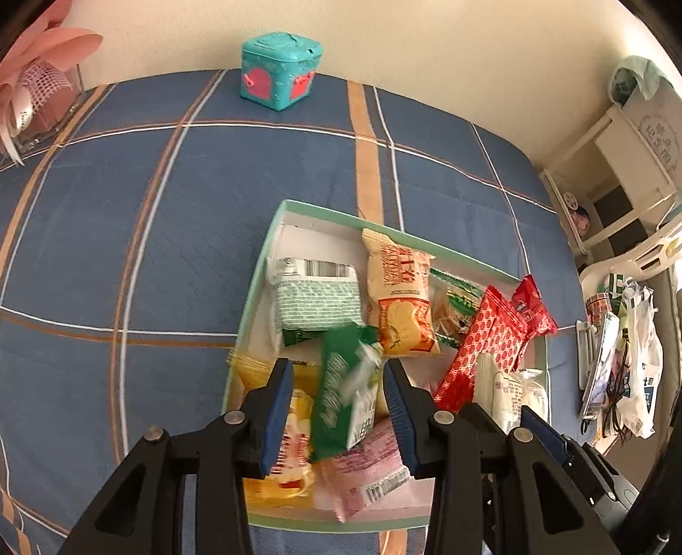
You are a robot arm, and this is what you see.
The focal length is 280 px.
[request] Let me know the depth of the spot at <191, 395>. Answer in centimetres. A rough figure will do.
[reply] Approx. 16 centimetres
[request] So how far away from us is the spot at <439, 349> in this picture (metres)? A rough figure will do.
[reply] Approx. 0.19 metres
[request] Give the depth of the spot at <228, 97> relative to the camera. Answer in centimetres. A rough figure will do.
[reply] Approx. 27 centimetres
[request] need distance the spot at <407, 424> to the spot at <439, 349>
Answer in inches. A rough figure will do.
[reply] Approx. 5 inches
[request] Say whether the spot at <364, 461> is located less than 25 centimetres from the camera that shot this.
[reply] Yes
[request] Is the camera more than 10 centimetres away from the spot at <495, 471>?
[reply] No
